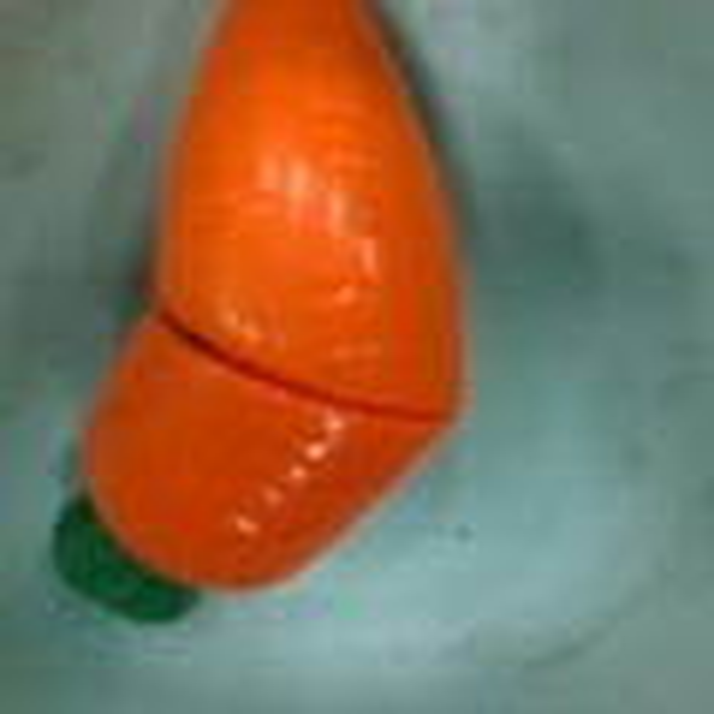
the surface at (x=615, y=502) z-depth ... 13 centimeters
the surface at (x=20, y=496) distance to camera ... 12 centimeters
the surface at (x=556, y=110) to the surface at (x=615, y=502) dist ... 5 centimeters
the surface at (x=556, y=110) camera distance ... 11 centimeters
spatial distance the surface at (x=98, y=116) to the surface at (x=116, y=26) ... 1 centimeter
